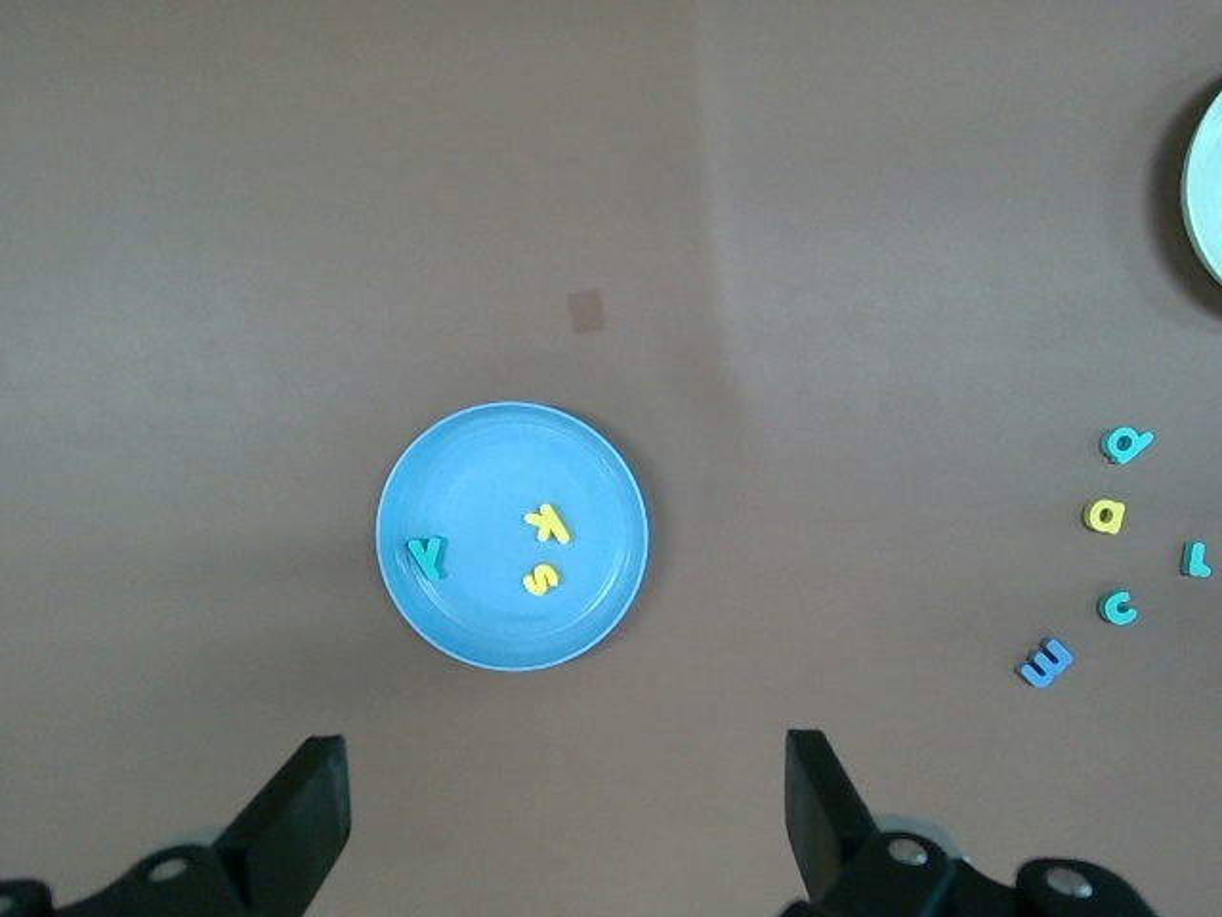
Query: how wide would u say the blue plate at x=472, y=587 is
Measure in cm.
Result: 19.7 centimetres
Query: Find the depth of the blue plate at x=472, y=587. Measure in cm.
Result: 56.0 centimetres
